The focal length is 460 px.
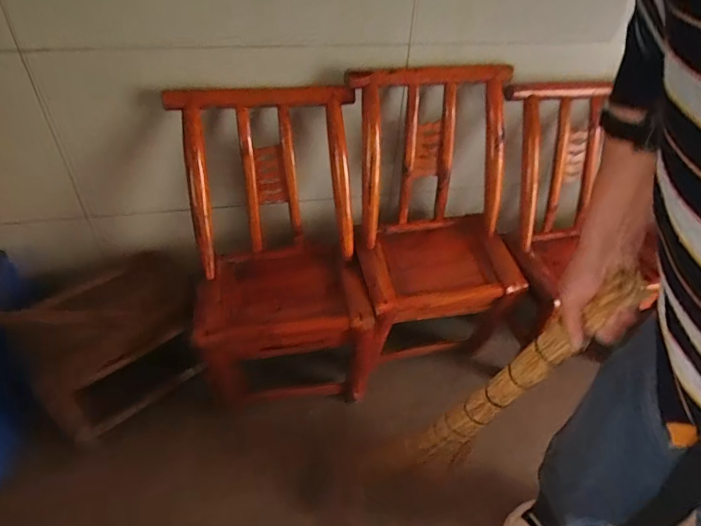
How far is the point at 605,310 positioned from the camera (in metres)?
0.469

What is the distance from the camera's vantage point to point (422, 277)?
3.868 feet

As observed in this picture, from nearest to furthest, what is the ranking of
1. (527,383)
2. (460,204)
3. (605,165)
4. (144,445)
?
(605,165) → (527,383) → (144,445) → (460,204)

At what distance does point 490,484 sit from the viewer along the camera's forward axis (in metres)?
1.204

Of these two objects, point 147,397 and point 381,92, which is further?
point 147,397

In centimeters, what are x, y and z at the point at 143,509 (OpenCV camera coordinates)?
(-50.5, 60.2, 112.4)

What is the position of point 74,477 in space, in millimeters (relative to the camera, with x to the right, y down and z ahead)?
(-687, 531, 1144)

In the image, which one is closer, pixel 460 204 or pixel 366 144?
pixel 366 144

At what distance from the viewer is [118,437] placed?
3.945ft

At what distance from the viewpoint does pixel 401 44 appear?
1.301 meters

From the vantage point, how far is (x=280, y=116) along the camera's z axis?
110.2 centimetres

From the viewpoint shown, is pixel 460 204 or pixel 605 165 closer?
pixel 605 165

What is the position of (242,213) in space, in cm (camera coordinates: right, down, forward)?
(-31.0, -14.2, 132.4)

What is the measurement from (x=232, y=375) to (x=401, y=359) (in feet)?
1.657

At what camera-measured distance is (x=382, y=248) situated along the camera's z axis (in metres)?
1.209

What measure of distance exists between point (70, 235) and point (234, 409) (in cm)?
64.9

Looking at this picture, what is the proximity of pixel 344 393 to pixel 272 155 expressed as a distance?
676mm

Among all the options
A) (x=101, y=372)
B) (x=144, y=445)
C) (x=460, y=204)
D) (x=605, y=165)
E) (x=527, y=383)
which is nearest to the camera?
(x=605, y=165)

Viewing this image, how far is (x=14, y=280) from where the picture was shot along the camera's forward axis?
1278 millimetres

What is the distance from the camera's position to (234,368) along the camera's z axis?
1360mm

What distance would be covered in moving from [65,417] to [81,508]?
0.222m

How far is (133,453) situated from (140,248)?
1.826 ft

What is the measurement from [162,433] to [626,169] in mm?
1226
